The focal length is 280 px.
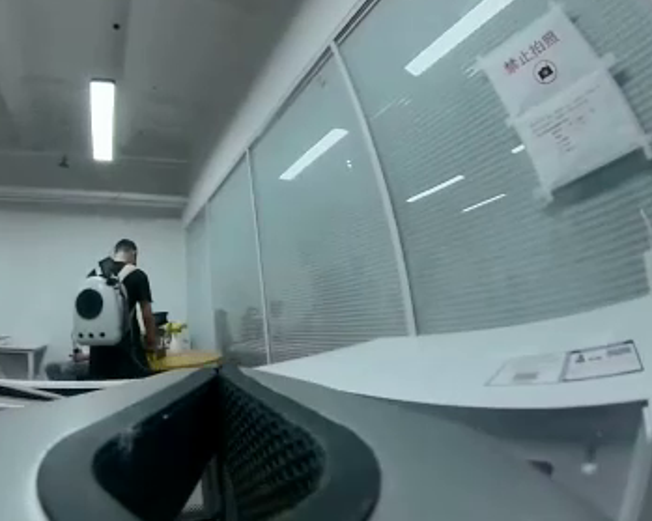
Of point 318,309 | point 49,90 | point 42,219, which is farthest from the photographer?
point 42,219

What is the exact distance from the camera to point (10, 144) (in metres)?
2.046

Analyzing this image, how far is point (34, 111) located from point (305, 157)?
137.00 inches

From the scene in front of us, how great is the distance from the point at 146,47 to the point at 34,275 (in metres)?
3.005

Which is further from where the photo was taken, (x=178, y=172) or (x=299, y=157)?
(x=178, y=172)

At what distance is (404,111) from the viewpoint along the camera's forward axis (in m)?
1.035

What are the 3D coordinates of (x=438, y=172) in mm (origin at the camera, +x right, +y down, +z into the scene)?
(388, -282, 966)

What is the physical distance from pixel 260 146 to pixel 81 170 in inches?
114.17

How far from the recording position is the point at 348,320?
129.3cm

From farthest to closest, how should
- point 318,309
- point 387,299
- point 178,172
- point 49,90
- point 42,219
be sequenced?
point 178,172
point 42,219
point 49,90
point 318,309
point 387,299

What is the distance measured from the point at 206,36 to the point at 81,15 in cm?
119.0

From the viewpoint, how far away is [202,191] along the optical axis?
288.1 cm

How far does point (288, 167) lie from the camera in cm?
163.1

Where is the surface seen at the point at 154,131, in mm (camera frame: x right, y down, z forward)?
(-2135, -1690, 2946)

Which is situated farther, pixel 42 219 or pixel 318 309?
pixel 42 219

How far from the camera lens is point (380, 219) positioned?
1.163 metres

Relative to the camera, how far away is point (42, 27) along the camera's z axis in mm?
1128

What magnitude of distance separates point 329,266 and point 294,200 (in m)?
0.458

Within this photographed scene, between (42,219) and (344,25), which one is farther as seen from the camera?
(42,219)

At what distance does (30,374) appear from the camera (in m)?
1.854

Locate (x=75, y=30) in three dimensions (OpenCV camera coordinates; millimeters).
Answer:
(-2058, -2101, 1353)

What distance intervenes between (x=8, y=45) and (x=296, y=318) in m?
3.539

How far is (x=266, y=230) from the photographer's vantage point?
1.838 m
